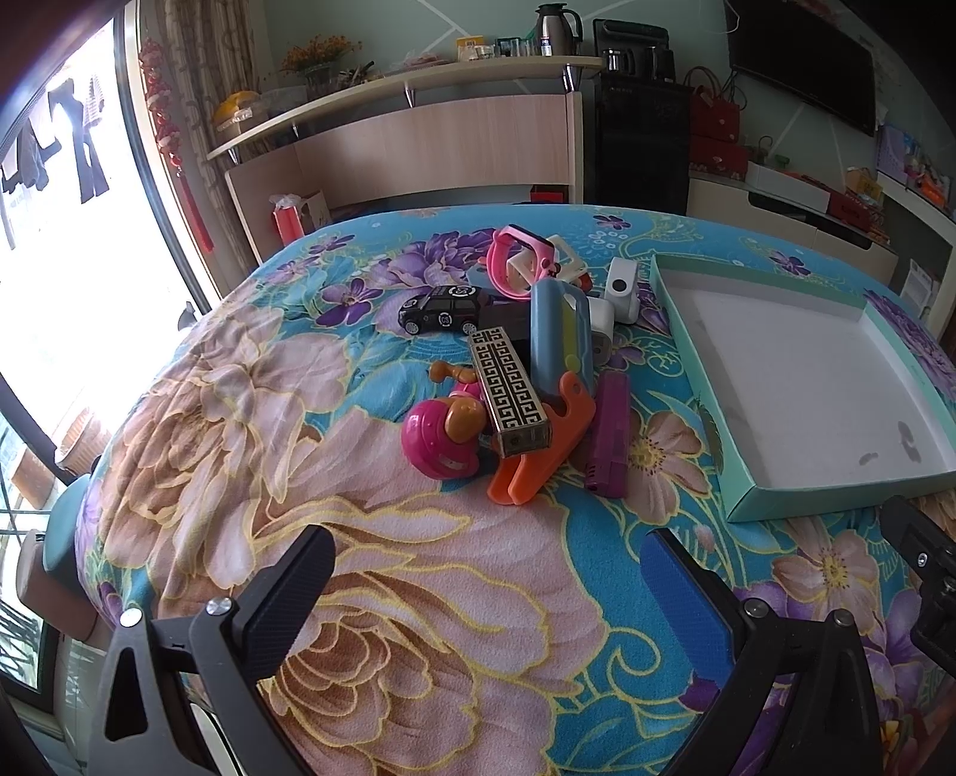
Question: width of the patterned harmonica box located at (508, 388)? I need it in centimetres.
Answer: Approximately 2.1 cm

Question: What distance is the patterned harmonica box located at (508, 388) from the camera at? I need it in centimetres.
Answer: Approximately 15.5 cm

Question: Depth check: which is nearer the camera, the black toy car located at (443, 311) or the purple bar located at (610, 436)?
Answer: The purple bar

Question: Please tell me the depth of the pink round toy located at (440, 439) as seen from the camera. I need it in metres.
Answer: Approximately 0.160 m

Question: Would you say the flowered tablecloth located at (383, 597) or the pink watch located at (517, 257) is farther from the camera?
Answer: The pink watch

